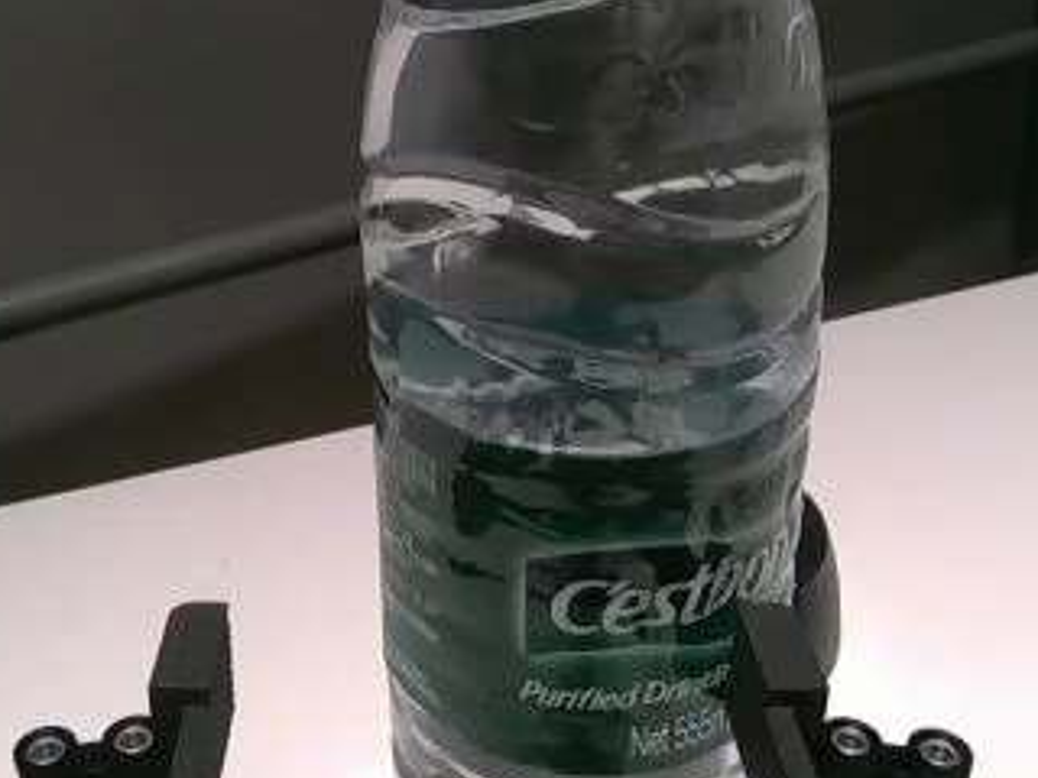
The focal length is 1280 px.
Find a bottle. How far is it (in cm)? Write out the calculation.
Location: (595, 202)
Endpoints: (364, 215), (825, 215)
Size in the image = 825 - 364 = 461 px
Physical size ≈ 5.7 cm
Distance = focal length × physical size / size in the image = 1280 × 5.7 / 461 = 15.8 cm
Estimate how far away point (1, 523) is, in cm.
36.9
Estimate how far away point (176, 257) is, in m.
0.676
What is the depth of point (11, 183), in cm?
77.6
